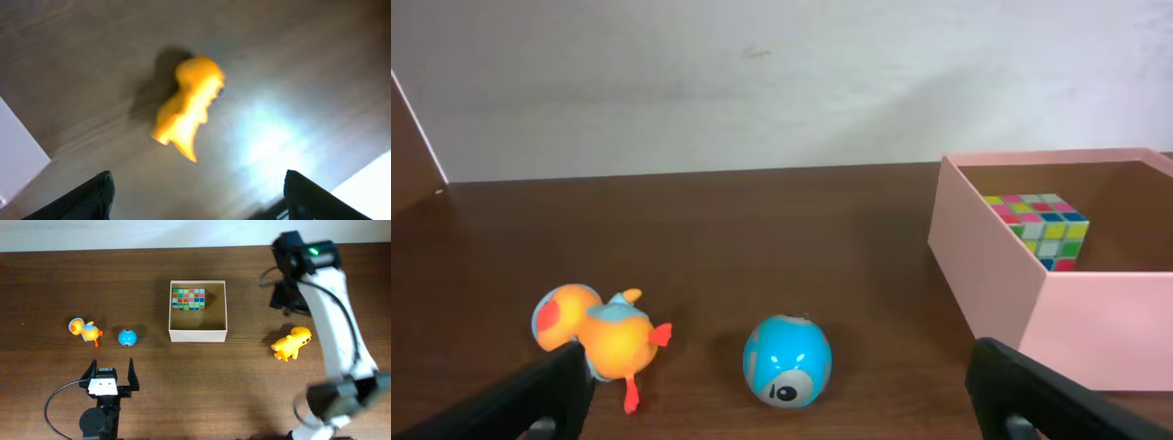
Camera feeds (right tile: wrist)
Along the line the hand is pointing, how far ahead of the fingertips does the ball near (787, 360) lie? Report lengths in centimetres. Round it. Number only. 11
